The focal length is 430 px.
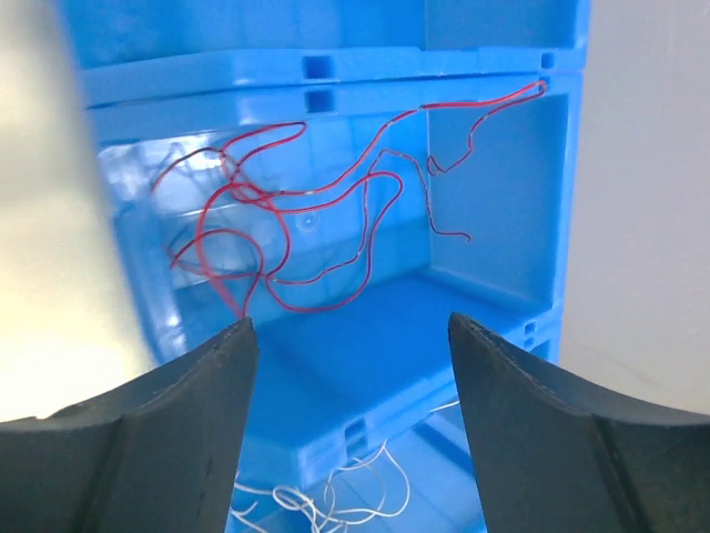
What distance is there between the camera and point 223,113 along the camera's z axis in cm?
13.6

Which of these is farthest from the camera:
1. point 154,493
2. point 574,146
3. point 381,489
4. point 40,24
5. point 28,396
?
point 381,489

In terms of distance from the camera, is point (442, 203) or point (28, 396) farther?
point (442, 203)

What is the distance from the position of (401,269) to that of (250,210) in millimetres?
133

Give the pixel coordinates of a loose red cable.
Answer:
[291,228]

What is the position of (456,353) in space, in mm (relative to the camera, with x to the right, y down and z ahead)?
(32, 26, 140)

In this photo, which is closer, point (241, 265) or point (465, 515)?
point (241, 265)

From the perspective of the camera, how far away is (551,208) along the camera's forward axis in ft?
0.860

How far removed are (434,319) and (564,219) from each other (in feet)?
0.329

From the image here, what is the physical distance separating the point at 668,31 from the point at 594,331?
0.819 ft

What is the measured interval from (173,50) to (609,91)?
313 mm

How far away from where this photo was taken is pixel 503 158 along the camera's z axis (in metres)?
0.278

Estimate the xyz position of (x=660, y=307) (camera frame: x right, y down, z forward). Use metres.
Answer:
(0.252, 0.029, 0.354)

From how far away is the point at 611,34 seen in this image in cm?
32.0

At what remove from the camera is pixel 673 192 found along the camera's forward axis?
12.65 inches

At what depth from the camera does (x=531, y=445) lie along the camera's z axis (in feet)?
0.265

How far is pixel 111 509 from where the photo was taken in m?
0.064

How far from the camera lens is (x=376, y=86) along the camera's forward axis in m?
0.161
